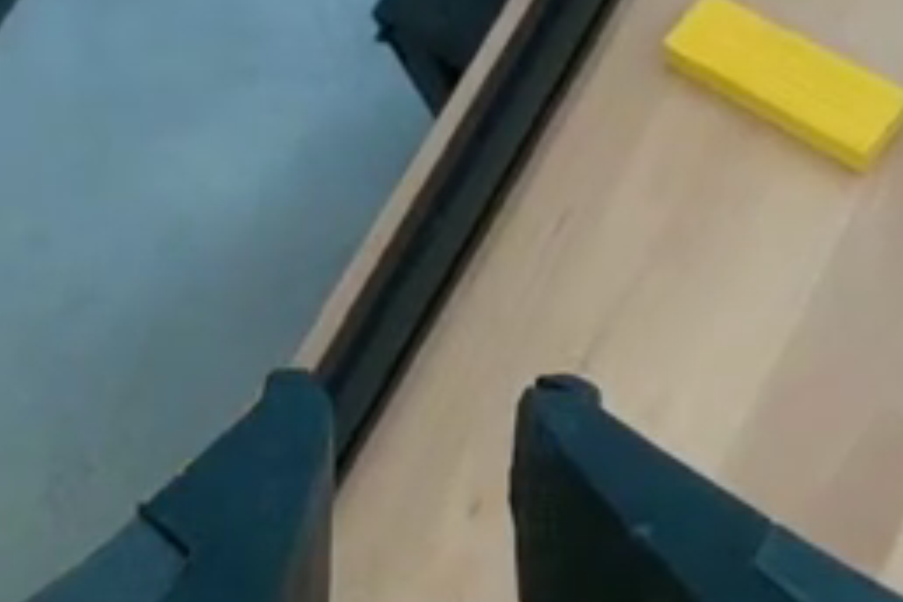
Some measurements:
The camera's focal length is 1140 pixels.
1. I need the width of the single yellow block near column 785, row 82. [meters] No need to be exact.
About 0.03 m across.
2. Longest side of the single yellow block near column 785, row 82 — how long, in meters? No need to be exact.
Roughly 0.07 m.
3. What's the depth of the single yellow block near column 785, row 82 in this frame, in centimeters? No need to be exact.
Roughly 35 cm.
